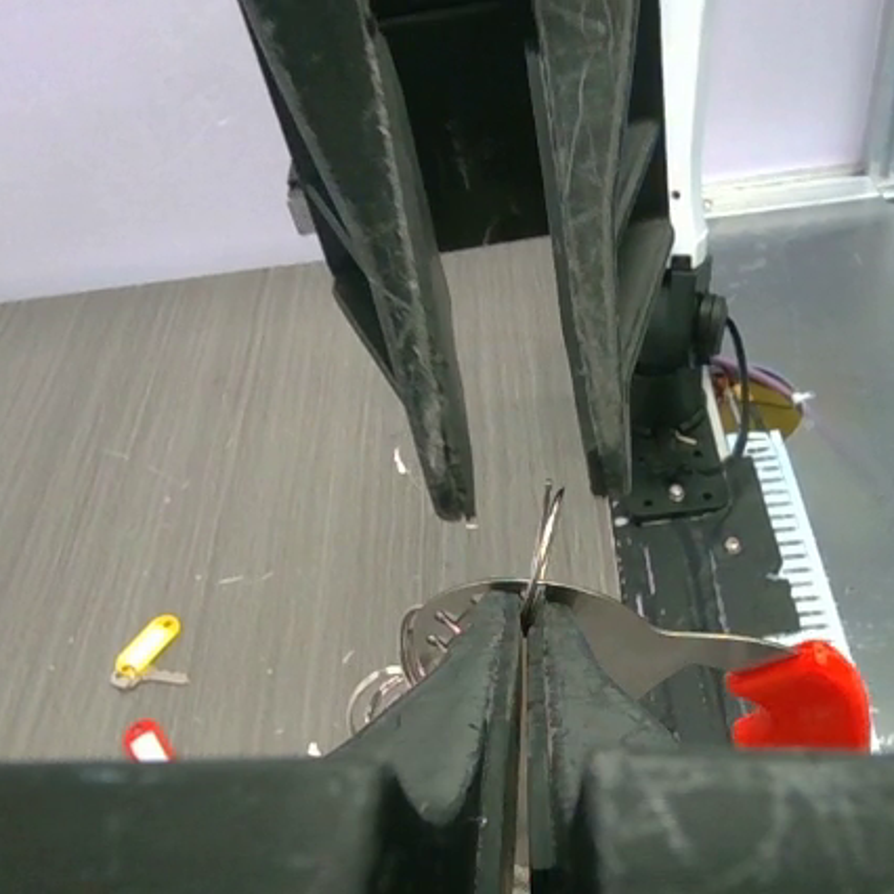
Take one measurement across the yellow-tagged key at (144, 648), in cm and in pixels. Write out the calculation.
Actual size ≈ 4.9 cm
Opposite edges: (120, 673), (176, 617)
Size in pixels = sqrt((176 - 120)^2 + (673 - 617)^2) = 79 px
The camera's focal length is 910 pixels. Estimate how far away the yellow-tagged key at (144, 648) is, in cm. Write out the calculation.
Distance from the camera = focal length * actual size / size in pixels = 910 * 4.9 / 79 = 56.4 cm
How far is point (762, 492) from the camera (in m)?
0.620
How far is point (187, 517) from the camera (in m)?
0.672
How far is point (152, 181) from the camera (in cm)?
83.7
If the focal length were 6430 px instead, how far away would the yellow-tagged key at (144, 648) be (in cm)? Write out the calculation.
Distance from the camera = focal length * actual size / size in pixels = 6430 * 4.9 / 79 = 398.8 cm
